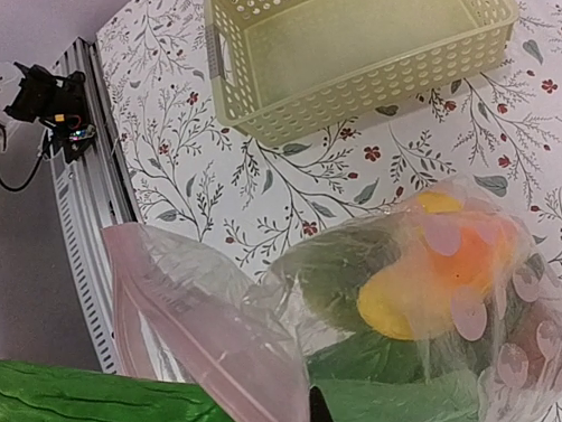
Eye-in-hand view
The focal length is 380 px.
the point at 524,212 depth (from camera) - 29.2cm
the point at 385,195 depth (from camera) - 35.0cm
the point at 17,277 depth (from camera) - 57.6cm
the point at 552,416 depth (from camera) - 23.9cm
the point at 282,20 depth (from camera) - 44.9cm
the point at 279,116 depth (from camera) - 34.9cm
